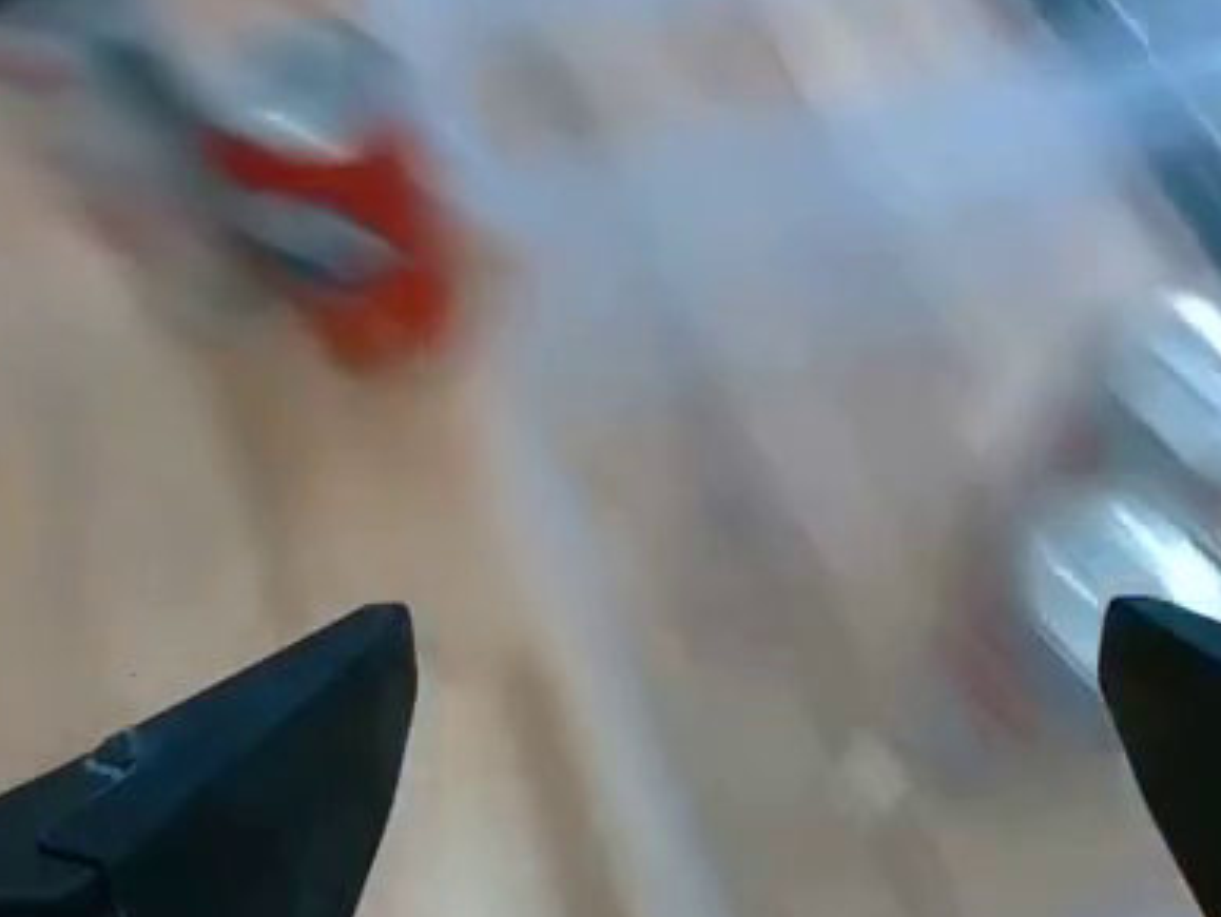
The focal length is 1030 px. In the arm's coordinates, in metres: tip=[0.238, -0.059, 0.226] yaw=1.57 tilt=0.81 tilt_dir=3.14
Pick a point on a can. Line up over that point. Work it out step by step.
Can: pixel (308, 140)
Going straight down, the gripper lands at: (714, 873)
Gap right in the image ≈ -0.118 m
Gap up in the image ≈ 0.183 m
Image right, in the arm's axes = (cos(yaw), sin(yaw)) = (cos(1.57), sin(1.57)) = (0.001, 1.000)
Image up, in the arm's axes = (-sin(yaw), cos(yaw)) = (-1.000, 0.001)
Move = gap right · image right + gap up · image up = -0.118 · (0.001, 1.000) + 0.183 · (-1.000, 0.001) = (-0.183, -0.118) m
New position = tip + move = (0.238, -0.059) + (-0.183, -0.118) = (0.055, -0.177) m
Distance to move = √((-0.183)² + (-0.118)²) = 0.218 m
Lined up to begin with (within 0.02 m)? 0.218 ≥ 0.02, so no
